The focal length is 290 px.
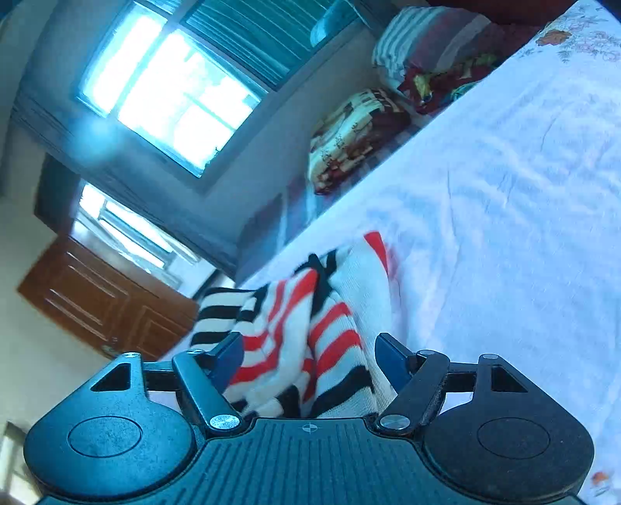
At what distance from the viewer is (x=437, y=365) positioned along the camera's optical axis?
0.258ft

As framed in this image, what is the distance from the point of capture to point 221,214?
74.74 inches

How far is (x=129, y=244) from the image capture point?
11.433ft

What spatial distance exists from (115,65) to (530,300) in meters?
2.33

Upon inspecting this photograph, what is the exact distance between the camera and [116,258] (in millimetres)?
2210

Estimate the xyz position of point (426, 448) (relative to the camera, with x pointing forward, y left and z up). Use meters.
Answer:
(0.047, -0.023, -0.036)

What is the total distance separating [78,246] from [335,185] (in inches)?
89.70

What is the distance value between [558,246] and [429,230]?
11.9cm

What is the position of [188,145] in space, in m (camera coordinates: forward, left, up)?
(1.778, 0.870, 0.869)

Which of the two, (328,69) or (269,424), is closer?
(269,424)

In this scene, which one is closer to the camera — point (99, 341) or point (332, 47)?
point (332, 47)

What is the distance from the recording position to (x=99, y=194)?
10.349 feet

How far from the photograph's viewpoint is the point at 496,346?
0.14 meters

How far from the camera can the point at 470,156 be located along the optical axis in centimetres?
24.0

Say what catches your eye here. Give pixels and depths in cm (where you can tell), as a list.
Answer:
- bright window (167, 93)
- sweater (295, 330)
- wooden door (105, 303): 191.0 cm

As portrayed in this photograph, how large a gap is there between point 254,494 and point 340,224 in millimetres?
343

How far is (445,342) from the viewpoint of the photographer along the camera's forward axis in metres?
0.17

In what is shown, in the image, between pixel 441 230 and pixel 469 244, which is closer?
pixel 469 244
